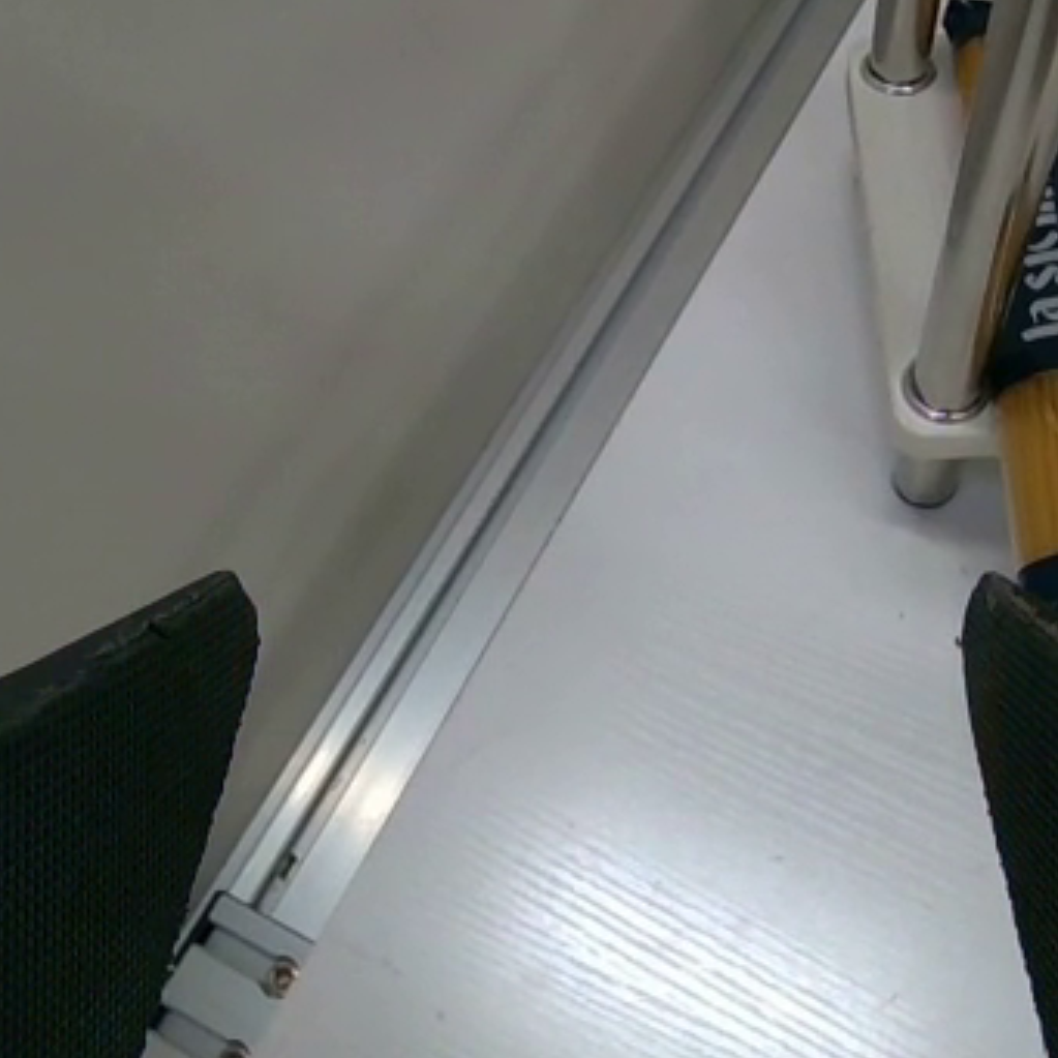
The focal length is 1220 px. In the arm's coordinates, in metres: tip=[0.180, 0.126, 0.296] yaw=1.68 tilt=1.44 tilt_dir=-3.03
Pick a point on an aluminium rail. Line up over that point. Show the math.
Aluminium rail: at (556, 445)
Where the gripper would land: (683, 980)
Gap right in the image ≈ -0.051 m
Gap up in the image ≈ 0.206 m
Image right, in the arm's axes = (cos(yaw), sin(yaw)) = (cos(1.68), sin(1.68)) = (-0.109, 0.994)
Image up, in the arm's axes = (-sin(yaw), cos(yaw)) = (-0.994, -0.109)
Move = gap right * image right + gap up * image up = -0.051 * (-0.109, 0.994) + 0.206 * (-0.994, -0.109) = (-0.199, -0.073) m
Goal = tip + move = (0.180, 0.126) + (-0.199, -0.073) = (-0.019, 0.053) m
Length of the move = sqrt((-0.199)^2 + (-0.073)^2) = 0.212 m
Lined up before the move (within 0.02 m)? 0.212 >= 0.02, so no
